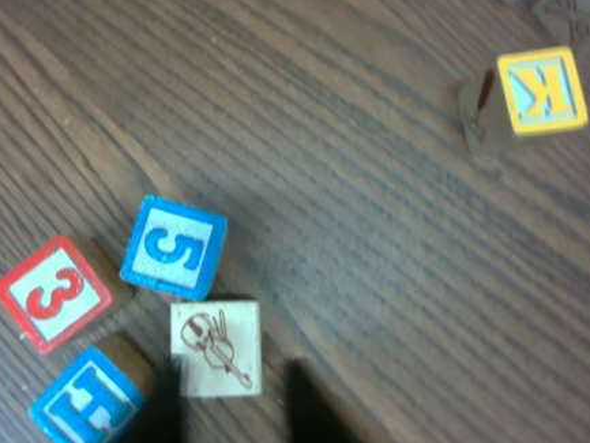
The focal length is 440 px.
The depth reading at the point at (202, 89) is 0.18 metres.
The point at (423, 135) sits 0.19 metres from the camera.
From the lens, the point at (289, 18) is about 0.19 metres away.
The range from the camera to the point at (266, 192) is 0.18 metres.
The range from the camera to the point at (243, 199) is 0.18 metres.
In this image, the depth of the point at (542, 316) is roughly 0.19 metres.
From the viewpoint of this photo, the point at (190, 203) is 0.18 metres away.
